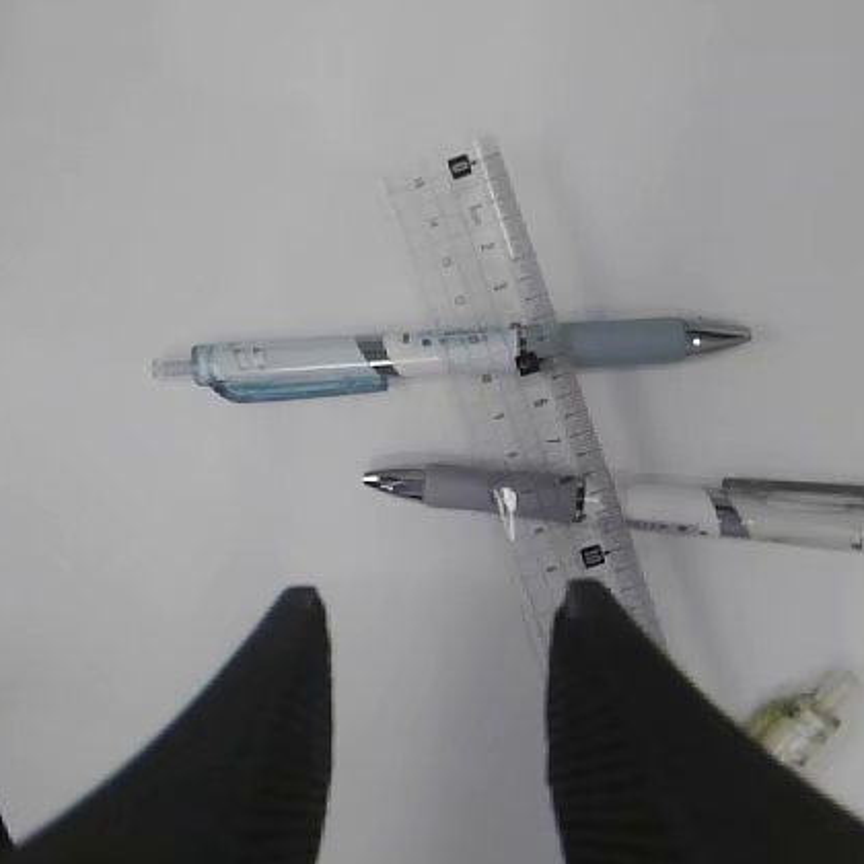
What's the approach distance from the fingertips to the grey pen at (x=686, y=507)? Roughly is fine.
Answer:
About 12 cm
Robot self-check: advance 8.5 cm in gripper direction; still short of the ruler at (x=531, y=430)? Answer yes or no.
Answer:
Yes
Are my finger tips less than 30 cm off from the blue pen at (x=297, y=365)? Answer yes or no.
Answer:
Yes
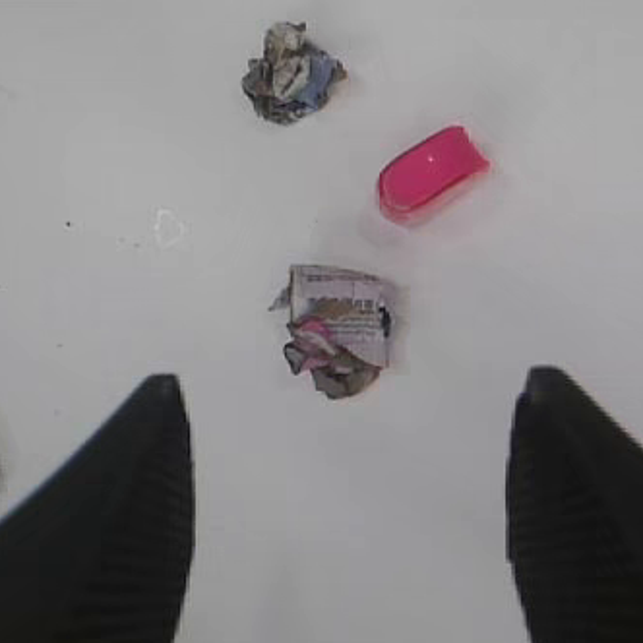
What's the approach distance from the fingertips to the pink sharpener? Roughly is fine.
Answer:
About 19 cm
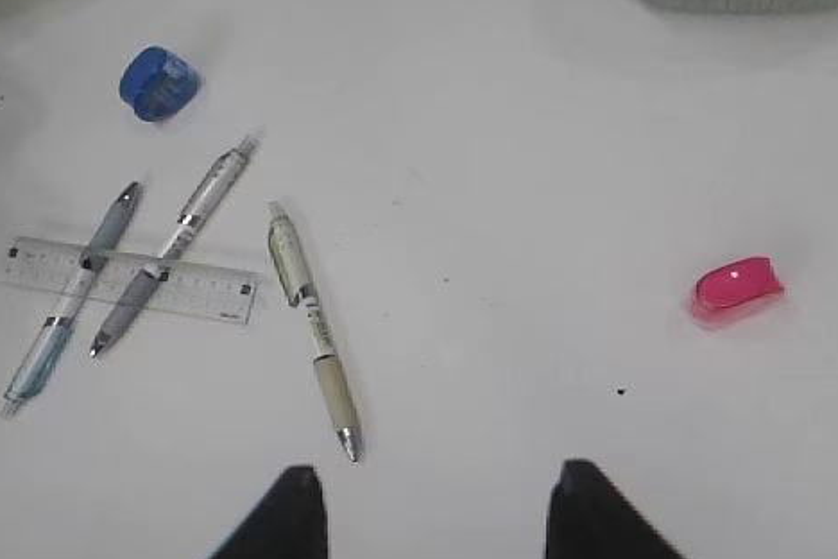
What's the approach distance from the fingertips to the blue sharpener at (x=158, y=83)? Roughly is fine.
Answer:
About 40 cm
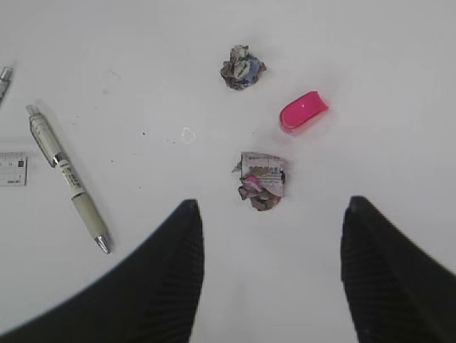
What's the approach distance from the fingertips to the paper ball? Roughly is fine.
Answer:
About 17 cm
